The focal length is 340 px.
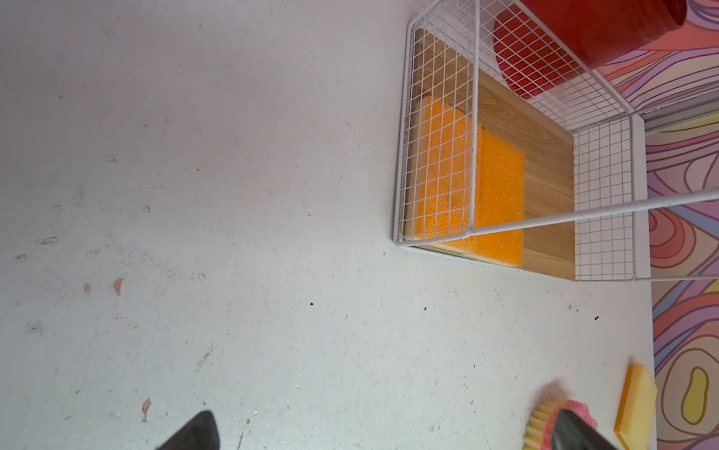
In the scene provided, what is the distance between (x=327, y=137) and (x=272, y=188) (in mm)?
59

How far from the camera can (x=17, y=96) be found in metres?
0.179

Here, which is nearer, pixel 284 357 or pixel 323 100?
pixel 284 357

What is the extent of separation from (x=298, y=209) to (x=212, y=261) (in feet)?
0.213

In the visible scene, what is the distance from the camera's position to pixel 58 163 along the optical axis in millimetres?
184

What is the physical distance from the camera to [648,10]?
28.6 cm

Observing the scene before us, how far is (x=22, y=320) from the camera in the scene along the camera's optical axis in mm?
170

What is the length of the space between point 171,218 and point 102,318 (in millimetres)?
58

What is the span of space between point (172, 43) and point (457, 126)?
215mm

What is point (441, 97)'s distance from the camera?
319 millimetres

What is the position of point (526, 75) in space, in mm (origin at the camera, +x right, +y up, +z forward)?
(200, 166, 397)

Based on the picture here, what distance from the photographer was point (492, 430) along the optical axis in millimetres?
330

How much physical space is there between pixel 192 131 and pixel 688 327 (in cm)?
84.7

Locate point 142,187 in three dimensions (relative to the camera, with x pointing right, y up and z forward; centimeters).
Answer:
(-12.1, 1.9, 20.1)

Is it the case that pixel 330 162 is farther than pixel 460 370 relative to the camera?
No

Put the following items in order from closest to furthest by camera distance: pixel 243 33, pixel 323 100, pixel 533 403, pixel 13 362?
pixel 13 362 → pixel 243 33 → pixel 323 100 → pixel 533 403

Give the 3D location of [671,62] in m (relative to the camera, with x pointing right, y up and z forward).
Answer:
(0.551, 0.268, 0.568)

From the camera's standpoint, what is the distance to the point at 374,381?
264mm

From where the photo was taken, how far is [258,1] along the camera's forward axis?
250mm

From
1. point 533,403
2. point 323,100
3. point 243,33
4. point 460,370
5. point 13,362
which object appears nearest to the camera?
point 13,362

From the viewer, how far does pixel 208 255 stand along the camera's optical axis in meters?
0.214

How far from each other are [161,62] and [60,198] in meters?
0.090

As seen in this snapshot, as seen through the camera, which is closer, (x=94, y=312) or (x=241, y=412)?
(x=94, y=312)
